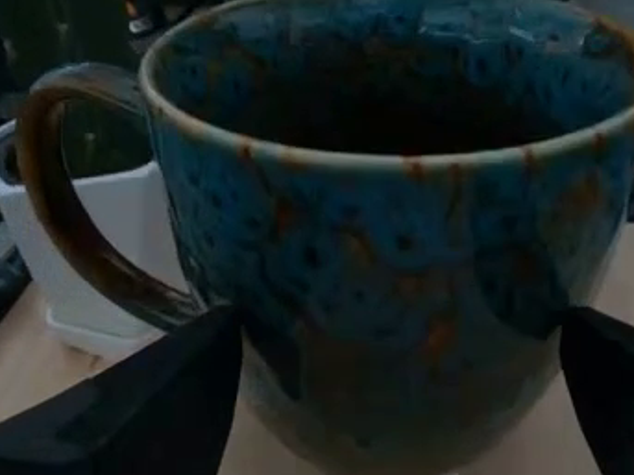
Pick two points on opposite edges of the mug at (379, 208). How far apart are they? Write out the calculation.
Physical span ≈ 11.2 cm
Edges: (65, 70), (586, 300)
Span in the image = sqrt((586 - 65)^2 + (300 - 70)^2) = 570 px
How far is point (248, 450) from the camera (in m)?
0.170
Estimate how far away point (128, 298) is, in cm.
14.3
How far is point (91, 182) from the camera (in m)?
0.310
